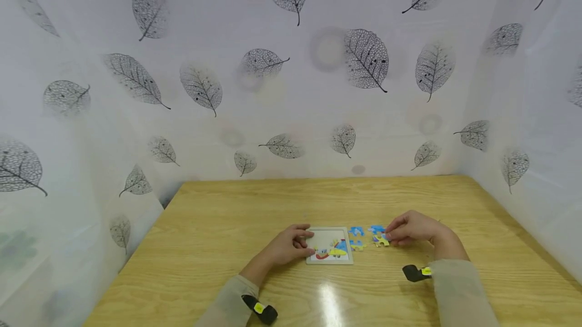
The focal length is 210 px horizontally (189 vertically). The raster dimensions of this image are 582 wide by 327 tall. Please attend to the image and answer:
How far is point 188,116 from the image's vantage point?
0.623 m

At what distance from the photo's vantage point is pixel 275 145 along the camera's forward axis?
0.680 metres

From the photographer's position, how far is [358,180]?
2.394 ft

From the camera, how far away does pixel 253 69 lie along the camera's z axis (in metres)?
0.532

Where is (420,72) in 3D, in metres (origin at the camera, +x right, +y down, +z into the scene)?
(0.315, -0.248, 0.527)

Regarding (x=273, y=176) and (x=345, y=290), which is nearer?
(x=345, y=290)

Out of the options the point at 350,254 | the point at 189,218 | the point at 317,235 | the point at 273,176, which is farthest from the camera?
the point at 273,176

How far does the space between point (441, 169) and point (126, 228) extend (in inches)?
37.11

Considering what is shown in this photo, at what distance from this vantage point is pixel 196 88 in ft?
1.860

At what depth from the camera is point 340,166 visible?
715 millimetres

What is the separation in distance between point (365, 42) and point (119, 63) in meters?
0.599

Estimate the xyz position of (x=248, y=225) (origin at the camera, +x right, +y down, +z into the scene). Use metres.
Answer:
(-0.122, 0.192, 0.603)

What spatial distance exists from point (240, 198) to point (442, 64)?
683 millimetres

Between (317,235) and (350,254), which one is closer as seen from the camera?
(350,254)

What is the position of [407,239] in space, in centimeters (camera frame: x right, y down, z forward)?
(27.1, 19.9, 50.4)

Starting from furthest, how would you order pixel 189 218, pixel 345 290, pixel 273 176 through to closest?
1. pixel 273 176
2. pixel 189 218
3. pixel 345 290

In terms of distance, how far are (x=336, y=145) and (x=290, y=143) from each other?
144 mm

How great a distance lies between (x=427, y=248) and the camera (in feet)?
1.661

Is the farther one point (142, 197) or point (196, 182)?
point (196, 182)

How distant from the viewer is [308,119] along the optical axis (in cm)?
61.2

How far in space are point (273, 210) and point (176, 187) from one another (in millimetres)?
378

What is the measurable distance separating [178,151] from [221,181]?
179 millimetres

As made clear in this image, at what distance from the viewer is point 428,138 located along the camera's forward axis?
0.636 m
